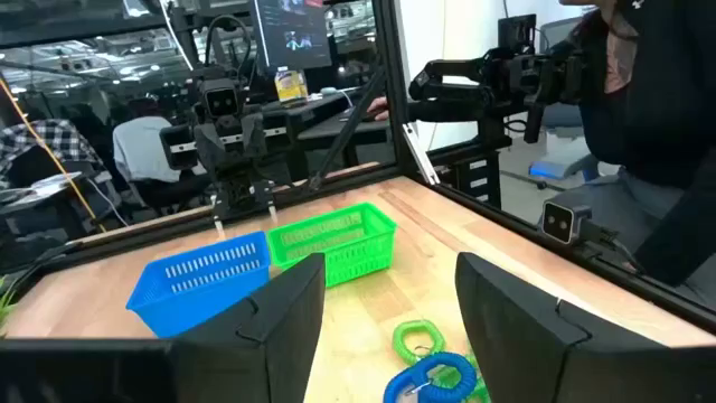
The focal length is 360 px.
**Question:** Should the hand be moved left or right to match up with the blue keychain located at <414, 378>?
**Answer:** right

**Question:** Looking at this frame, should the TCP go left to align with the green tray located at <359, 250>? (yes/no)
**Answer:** Yes

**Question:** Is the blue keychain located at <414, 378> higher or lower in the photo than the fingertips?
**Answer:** Lower

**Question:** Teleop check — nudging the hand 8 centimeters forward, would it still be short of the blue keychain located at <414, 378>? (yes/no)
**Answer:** Yes

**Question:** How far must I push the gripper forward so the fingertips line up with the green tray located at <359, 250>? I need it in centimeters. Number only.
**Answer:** 29

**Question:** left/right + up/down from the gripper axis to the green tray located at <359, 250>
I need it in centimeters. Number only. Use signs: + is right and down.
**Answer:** -1, 14

